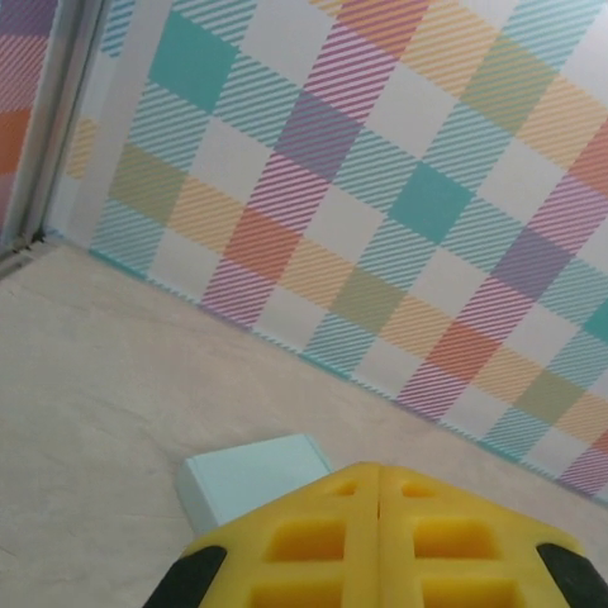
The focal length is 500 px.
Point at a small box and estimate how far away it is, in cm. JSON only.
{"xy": [250, 479], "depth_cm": 48.8}
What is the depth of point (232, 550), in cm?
6.3
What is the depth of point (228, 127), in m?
0.64
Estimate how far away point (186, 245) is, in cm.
71.7
